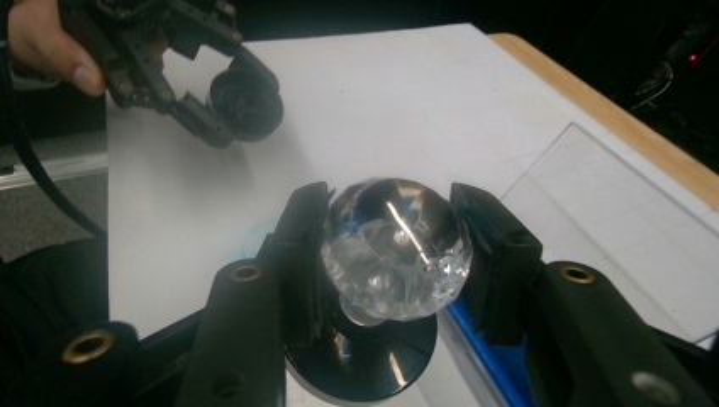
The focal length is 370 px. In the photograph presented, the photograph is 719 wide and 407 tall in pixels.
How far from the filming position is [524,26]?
134.3 cm

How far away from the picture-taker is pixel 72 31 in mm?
216

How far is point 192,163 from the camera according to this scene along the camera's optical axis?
0.30 metres

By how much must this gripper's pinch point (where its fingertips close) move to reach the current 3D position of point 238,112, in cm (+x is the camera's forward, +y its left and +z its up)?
(14.4, 9.3, 7.0)

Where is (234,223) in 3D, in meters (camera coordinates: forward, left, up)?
(0.271, 0.091, -0.015)

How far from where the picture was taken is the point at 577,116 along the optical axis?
427 millimetres

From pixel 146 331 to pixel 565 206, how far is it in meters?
0.28

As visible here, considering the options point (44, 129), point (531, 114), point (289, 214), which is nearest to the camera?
point (289, 214)

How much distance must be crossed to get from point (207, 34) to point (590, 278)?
11.14 inches

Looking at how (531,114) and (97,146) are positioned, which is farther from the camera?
(97,146)

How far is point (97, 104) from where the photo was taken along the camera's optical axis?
3.945 feet

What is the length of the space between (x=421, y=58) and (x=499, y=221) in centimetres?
43.9

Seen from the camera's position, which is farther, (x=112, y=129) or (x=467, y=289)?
(x=112, y=129)

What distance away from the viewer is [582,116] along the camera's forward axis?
0.43 metres

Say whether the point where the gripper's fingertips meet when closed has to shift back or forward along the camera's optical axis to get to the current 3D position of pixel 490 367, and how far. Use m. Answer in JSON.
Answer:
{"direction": "forward", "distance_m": 0.095}

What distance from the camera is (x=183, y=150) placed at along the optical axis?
0.32 metres

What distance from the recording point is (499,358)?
8.30 inches

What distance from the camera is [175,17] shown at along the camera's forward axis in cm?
25.1

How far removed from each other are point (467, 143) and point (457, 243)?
0.30 m

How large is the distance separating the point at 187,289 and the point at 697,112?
2112 millimetres

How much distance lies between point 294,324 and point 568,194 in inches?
9.19

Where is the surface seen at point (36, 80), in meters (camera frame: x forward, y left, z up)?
(0.274, 0.241, 0.092)

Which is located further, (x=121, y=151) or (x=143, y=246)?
(x=121, y=151)

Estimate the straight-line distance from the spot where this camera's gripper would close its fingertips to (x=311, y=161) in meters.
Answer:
0.22

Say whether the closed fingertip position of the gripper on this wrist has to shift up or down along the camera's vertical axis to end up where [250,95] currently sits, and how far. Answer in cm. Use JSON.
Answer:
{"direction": "up", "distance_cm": 8.3}

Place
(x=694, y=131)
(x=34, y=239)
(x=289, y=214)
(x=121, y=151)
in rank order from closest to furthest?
(x=289, y=214) < (x=121, y=151) < (x=34, y=239) < (x=694, y=131)

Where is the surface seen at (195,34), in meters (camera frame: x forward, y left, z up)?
(0.264, 0.117, 0.121)
